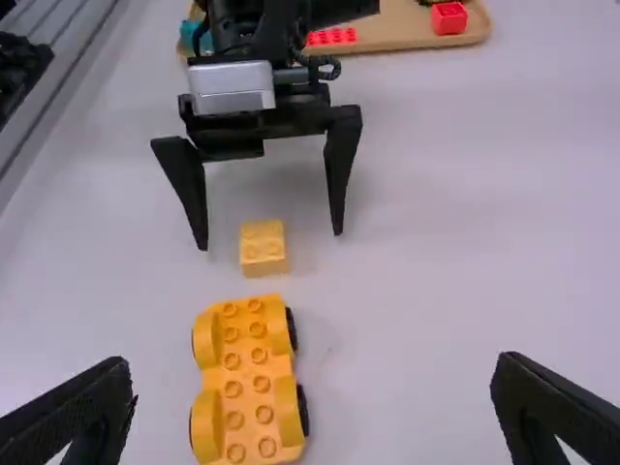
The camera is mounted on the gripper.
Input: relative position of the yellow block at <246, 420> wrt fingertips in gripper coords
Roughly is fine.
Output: left 3cm; down 10cm; forward 7cm
